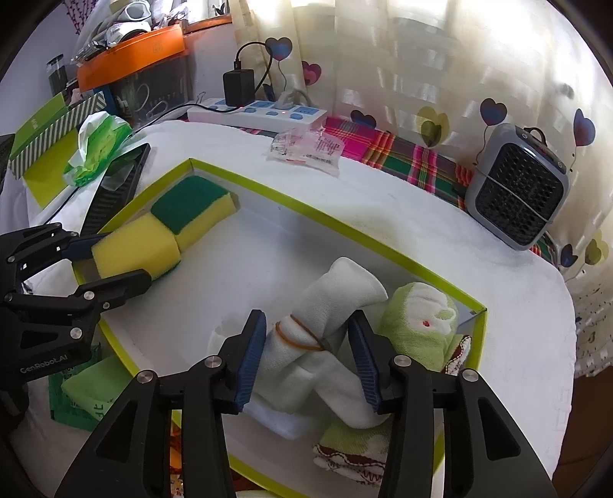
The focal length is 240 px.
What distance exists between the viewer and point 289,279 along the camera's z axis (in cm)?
16.2

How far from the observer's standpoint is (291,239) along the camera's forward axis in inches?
7.08

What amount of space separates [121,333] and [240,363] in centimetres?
12.6

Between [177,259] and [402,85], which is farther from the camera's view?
[402,85]

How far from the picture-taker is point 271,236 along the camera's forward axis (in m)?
0.18

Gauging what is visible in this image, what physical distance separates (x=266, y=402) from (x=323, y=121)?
37.0 centimetres

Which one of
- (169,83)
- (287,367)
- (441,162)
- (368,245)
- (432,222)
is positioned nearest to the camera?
(287,367)

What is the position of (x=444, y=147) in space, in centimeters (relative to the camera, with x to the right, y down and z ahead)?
(22.6, -17.8, 30.3)

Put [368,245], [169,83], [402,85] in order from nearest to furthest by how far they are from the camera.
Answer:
[368,245]
[402,85]
[169,83]

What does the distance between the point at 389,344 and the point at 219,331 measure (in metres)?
0.10

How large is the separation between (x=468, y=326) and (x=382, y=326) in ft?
0.23

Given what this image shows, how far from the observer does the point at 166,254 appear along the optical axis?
5.70 inches

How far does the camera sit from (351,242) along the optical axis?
156 millimetres

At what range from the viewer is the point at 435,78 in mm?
226

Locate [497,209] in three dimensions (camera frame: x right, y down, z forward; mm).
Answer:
(220, -55, 198)

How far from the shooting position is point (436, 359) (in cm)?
9.1

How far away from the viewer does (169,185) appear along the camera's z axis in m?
0.19

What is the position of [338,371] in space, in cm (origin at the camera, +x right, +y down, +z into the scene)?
(1.6, 5.4, 10.2)

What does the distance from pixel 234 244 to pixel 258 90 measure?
1.158 ft

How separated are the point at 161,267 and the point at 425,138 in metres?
0.40

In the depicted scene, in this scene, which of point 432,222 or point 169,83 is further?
point 169,83

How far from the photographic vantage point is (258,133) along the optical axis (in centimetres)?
31.8

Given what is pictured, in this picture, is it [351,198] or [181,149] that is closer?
[351,198]
